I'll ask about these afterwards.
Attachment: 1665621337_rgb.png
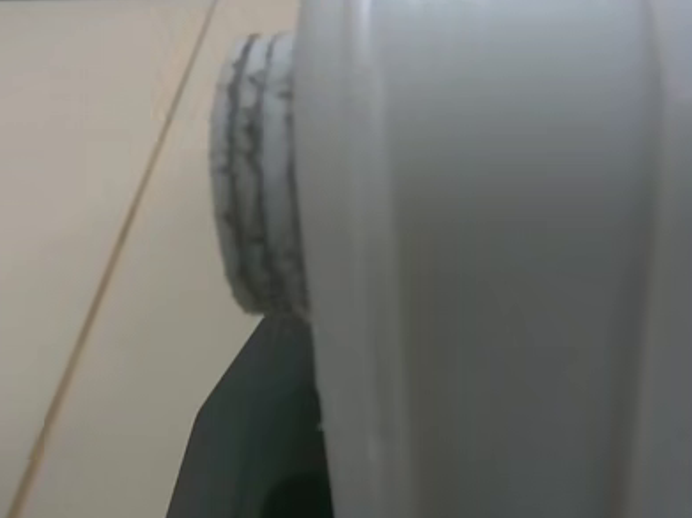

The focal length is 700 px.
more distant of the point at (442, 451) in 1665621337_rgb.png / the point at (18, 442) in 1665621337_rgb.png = The point at (18, 442) in 1665621337_rgb.png
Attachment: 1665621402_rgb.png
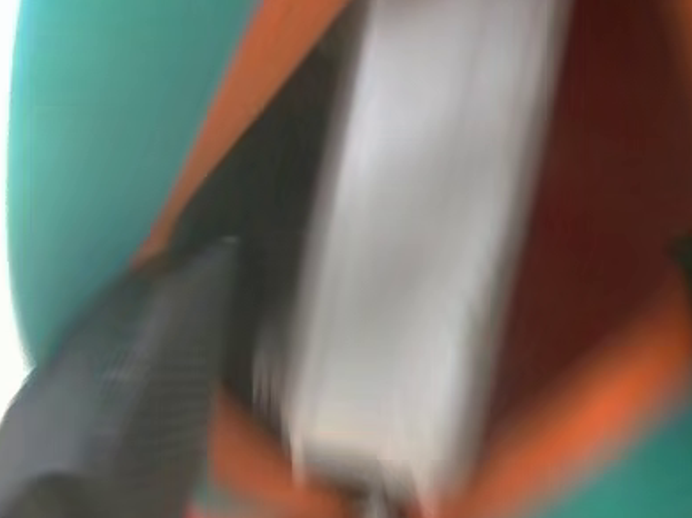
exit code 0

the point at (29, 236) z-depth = 7.8 cm
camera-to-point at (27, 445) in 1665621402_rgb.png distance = 6.1 cm
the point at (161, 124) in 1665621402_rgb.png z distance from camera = 7.5 cm
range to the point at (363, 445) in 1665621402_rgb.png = 10.3 cm
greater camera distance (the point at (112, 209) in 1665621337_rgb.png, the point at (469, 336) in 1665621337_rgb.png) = The point at (112, 209) in 1665621337_rgb.png
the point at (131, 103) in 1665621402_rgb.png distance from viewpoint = 7.4 cm
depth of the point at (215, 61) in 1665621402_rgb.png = 7.3 cm
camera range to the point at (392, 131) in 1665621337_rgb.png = 5.6 cm
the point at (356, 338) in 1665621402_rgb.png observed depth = 10.0 cm
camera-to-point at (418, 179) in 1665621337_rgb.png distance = 5.7 cm
